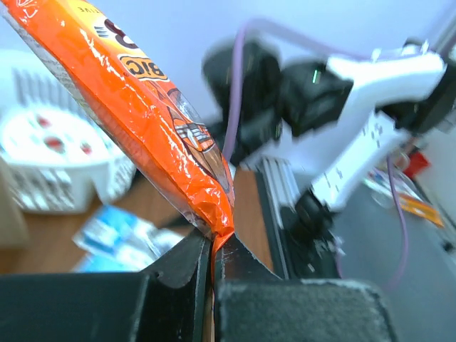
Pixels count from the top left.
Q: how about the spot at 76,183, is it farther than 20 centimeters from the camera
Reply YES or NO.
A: YES.
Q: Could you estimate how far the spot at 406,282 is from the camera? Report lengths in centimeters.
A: About 65.8 centimeters from the camera.
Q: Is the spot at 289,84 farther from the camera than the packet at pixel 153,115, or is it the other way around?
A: The spot at 289,84 is the farther one.
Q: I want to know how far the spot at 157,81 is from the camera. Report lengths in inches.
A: Somewhere near 4.6 inches.
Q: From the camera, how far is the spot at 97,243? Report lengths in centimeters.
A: That's 50.6 centimeters.
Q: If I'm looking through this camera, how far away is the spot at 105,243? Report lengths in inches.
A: 19.8 inches.
